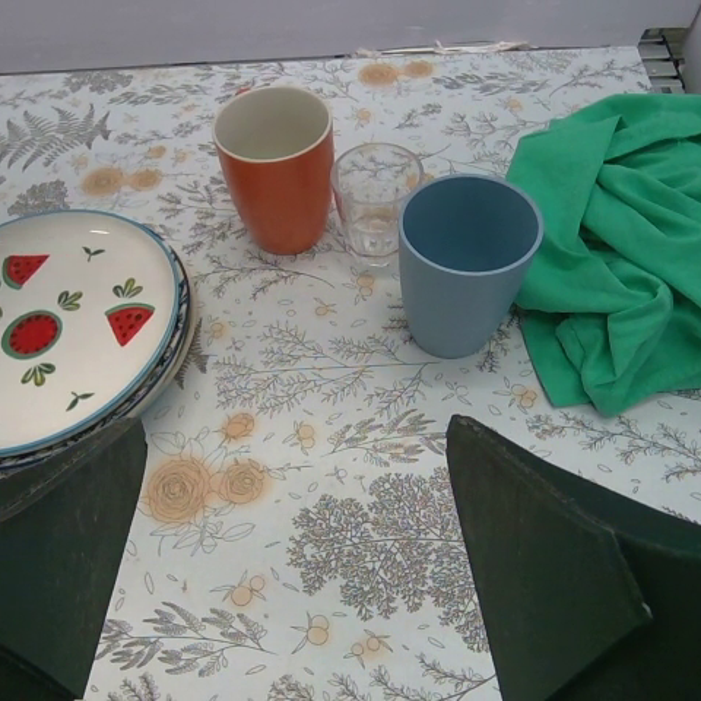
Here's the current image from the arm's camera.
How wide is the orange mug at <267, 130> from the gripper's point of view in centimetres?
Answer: about 7 cm
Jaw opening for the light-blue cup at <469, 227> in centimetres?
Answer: about 7 cm
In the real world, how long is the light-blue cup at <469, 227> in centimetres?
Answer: about 11 cm
